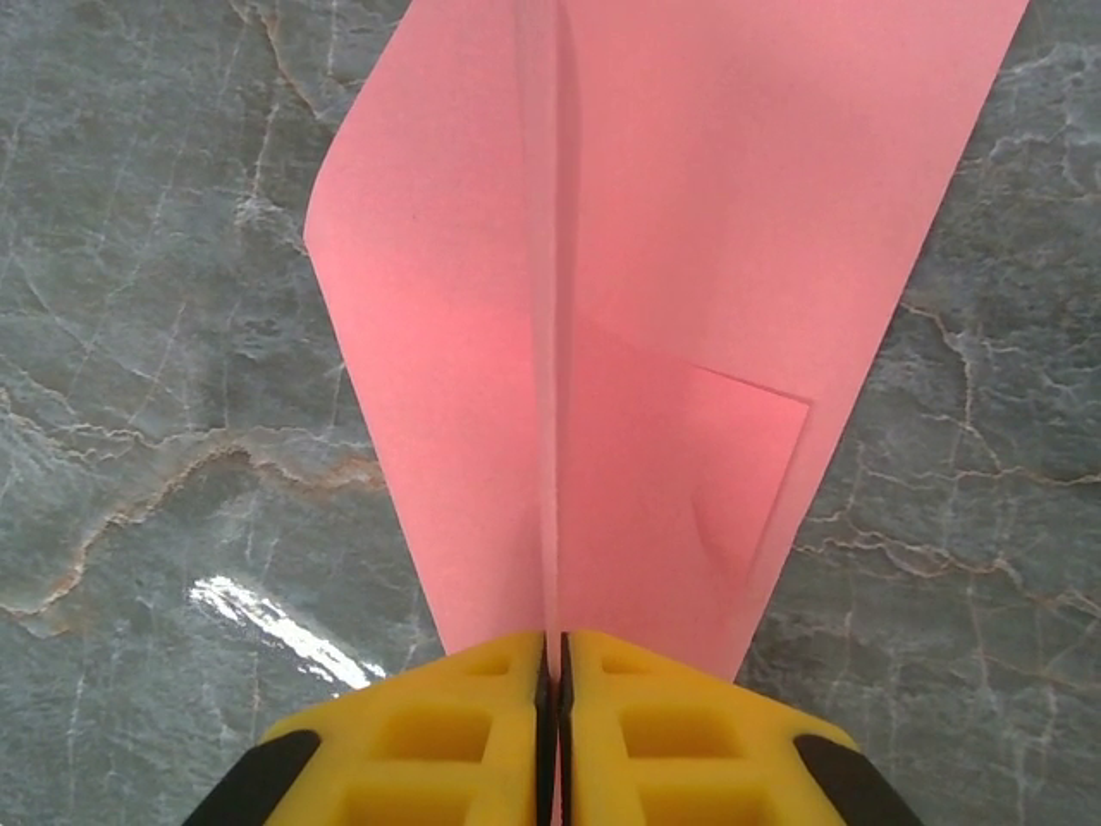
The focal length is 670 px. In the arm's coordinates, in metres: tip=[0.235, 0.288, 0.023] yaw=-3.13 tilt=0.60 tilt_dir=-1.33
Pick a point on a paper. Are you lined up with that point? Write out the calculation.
Paper: at (616, 231)
Where the gripper would land if lowered vertically: (569, 645)
Offset right in the image ≈ 0.008 m
Offset up in the image ≈ 0.064 m
Image right, in the arm's axes = (cos(yaw), sin(yaw)) = (cos(-3.13), sin(-3.13)) = (-1.000, -0.012)
Image up, in the arm's axes = (-sin(yaw), cos(yaw)) = (0.012, -1.000)
Move = offset right × image right + offset up × image up = 0.008 × (-1.000, -0.012) + 0.064 × (0.012, -1.000) = (-0.007, -0.064) m
New position = tip + move = (0.235, 0.288) + (-0.007, -0.064) = (0.228, 0.224) m
Distance to move = √((-0.007)² + (-0.064)²) = 0.064 m
Lined up (within 0.02 m)? 0.064 ≥ 0.02, so no
